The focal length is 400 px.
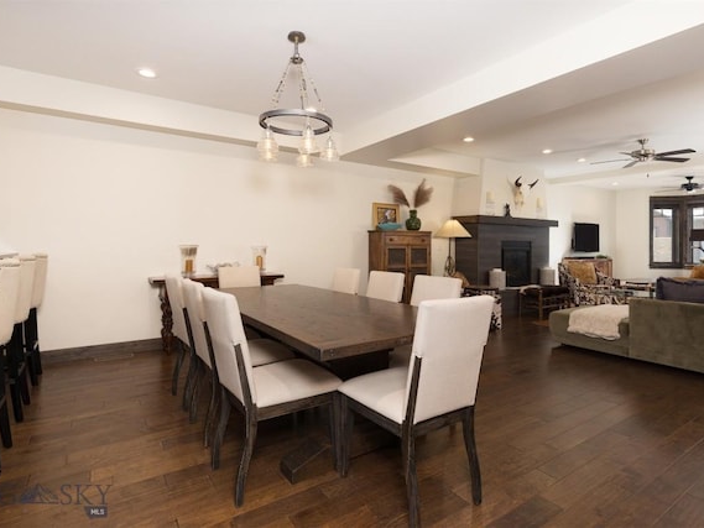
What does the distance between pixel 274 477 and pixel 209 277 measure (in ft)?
9.04

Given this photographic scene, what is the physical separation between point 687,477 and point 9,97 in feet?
17.7

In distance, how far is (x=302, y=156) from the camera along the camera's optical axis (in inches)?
122

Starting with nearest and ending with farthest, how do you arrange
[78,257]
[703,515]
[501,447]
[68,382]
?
[703,515], [501,447], [68,382], [78,257]

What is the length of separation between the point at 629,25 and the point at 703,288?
256cm

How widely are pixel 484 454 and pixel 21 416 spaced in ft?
9.57

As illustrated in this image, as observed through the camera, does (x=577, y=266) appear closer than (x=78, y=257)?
No

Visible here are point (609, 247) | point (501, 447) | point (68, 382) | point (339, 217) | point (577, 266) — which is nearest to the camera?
point (501, 447)

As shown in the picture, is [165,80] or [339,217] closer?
[165,80]

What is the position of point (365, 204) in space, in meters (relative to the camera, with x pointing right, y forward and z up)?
(0.21, 5.90, 0.88)

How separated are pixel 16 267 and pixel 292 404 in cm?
160

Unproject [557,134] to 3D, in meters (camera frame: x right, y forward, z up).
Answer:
(2.70, 5.20, 1.71)

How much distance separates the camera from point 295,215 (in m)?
5.26

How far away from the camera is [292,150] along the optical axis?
5.03 metres

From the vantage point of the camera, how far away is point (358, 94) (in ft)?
12.7

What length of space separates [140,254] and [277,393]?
317 centimetres

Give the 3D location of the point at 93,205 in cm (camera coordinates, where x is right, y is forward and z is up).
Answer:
(-260, 406, 59)

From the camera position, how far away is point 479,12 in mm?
2510

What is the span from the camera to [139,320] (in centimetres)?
434

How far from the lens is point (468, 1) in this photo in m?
2.40

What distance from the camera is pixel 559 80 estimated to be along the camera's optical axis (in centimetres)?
283

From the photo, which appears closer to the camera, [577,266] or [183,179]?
[183,179]

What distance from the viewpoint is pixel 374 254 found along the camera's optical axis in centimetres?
573
